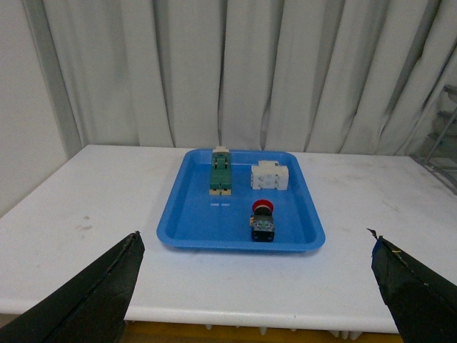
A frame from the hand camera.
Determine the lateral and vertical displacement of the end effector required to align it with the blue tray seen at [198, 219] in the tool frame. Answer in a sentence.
The sideways and vertical offset from the gripper's axis to the blue tray seen at [198, 219] is 6.1 centimeters left and 25.5 centimeters down.

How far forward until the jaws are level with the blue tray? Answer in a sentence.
The axial distance from the jaws to the blue tray is 32.6 centimeters.

